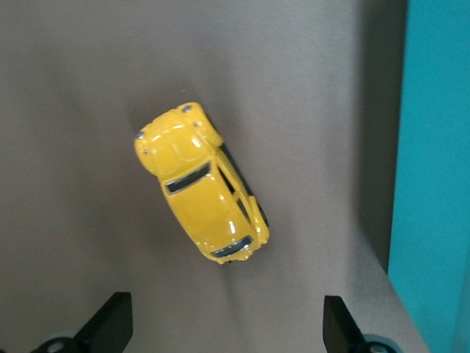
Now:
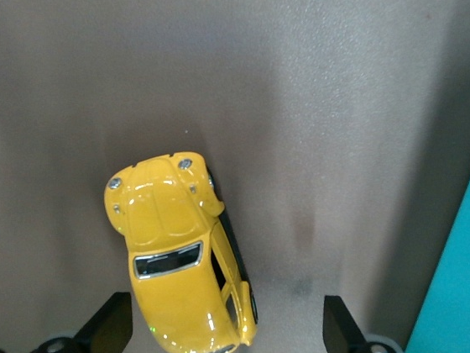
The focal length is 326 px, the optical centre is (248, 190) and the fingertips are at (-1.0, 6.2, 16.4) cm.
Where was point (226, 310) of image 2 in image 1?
[239, 209]
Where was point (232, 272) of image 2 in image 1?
[238, 183]
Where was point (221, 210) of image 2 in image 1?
[221, 142]
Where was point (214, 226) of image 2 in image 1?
[218, 152]
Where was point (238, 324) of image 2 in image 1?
[251, 222]
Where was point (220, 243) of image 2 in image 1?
[225, 165]
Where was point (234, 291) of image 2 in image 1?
[242, 196]
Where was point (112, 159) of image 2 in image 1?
[135, 123]
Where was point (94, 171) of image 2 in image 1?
[123, 136]
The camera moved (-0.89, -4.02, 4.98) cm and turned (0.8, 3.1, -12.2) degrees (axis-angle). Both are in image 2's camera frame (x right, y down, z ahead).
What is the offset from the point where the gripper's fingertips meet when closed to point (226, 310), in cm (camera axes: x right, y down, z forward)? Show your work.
Match in image 1: (239, 209)
Lens distortion: small
With the camera's turn undone = (239, 209) rotated by (-0.8, -3.1, 12.2) degrees = (217, 209)
Shift in y = 209 - 310 = -101 px
Pixels from centre = 209 - 190 = 19 px
Depth = (focal length × move down - pixels from centre × move ahead) / shift = (326 × (-4.02) - 19 × 4.98) / (-101) = (-1310.52 - 94.62) / (-101) = -1405.14 / (-101) = 13.9 cm
Right of the camera = (x - centre x) × depth / focal length = (226 - 248) × 13.9 / 326 = -0.9 cm
Down from the camera = (y - centre y) × depth / focal length = (310 - 190) × 13.9 / 326 = 5.1 cm
Offset = (right, down, depth) - fingertips = (-0.9, 5.1, 13.9) - (-1.0, 6.2, 16.4) = (0.1, -1.1, -2.5) cm
If I closed now, would that point be between the fingertips? maybe
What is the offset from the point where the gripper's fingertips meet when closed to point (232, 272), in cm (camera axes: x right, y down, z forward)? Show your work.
Match in image 1: (238, 183)
Lens distortion: small
With the camera's turn undone = (238, 183) rotated by (-0.8, -3.1, 12.2) degrees = (222, 184)
Shift in y = 184 - 272 = -88 px
Pixels from centre = 184 - 190 = -6 px
Depth = (focal length × move down - pixels from centre × move ahead) / shift = (326 × (-4.02) - (-6) × 4.98) / (-88) = (-1310.52 - (-29.88)) / (-88) = -1280.64 / (-88) = 14.6 cm
Right of the camera = (x - centre x) × depth / focal length = (232 - 248) × 14.6 / 326 = -0.7 cm
Down from the camera = (y - centre y) × depth / focal length = (272 - 190) × 14.6 / 326 = 3.7 cm
Offset = (right, down, depth) - fingertips = (-0.7, 3.7, 14.6) - (-1.0, 6.2, 16.4) = (0.3, -2.5, -1.8) cm
If I closed now, would that point be between the fingertips? no
